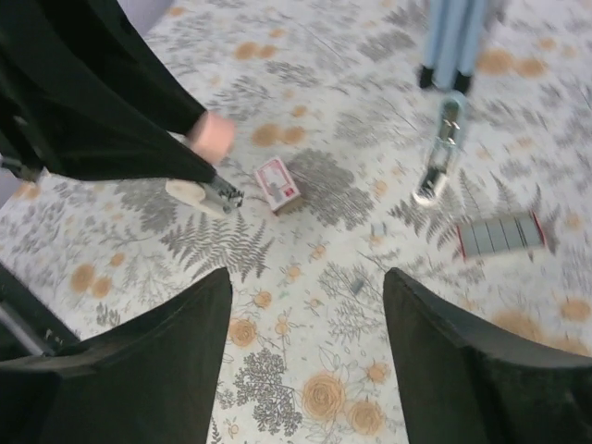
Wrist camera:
<question>hey which is further back, pixel (397, 129) or pixel (2, 129)</question>
<answer>pixel (397, 129)</answer>
<question>What's the z-distance of pixel (488, 55) from the camera? Report lengths in cm. Leave out the unit.</question>
<answer>46.3</answer>
<question>depth of pixel (227, 129)
Report lengths in cm. Leave out the unit.</question>
<answer>21.4</answer>
